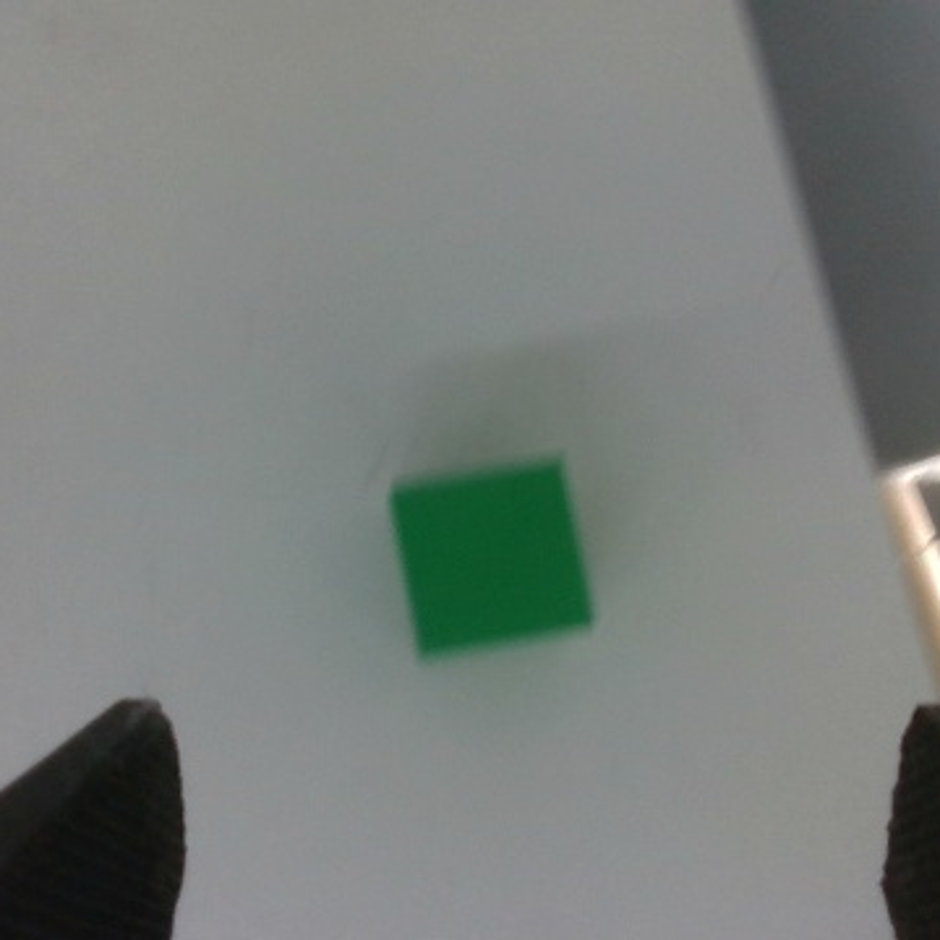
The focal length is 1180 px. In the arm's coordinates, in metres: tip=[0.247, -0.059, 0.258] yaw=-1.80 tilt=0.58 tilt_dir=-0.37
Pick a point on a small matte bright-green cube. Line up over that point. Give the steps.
Small matte bright-green cube: pixel (486, 533)
Spot straight below the gripper: (420, 762)
Offset right in the picture ~ 0.016 m
Offset up in the picture ~ 0.060 m
Picture right, in the arm's axes = (cos(yaw), sin(yaw)) = (cos(-1.80), sin(-1.80)) = (-0.227, -0.974)
Picture up, in the arm's axes = (-sin(yaw), cos(yaw)) = (0.974, -0.227)
Move = offset right * picture right + offset up * picture up = 0.016 * (-0.227, -0.974) + 0.060 * (0.974, -0.227) = (0.055, -0.029) m
Target = tip + move = (0.247, -0.059) + (0.055, -0.029) = (0.302, -0.088) m
Distance to move = sqrt(0.055**2 + (-0.029)**2) = 0.062 m
Lined up before the move (within 0.02 m)? 0.062 >= 0.02, so no
